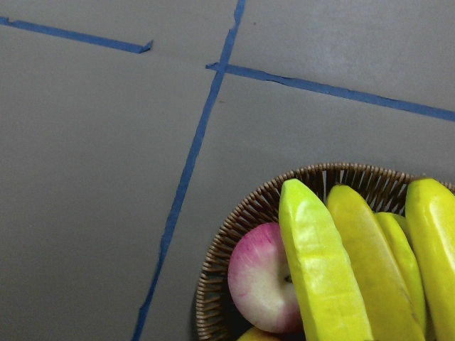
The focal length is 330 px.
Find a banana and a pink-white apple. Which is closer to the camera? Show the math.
Banana: pixel (329, 296), depth ≈ 18.8 cm
Pink-white apple: pixel (261, 288), depth ≈ 22.3 cm
Compare the depths: 18.8 < 22.3
Answer: banana
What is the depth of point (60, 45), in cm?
37.2
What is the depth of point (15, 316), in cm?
32.0
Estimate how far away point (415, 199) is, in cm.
22.6
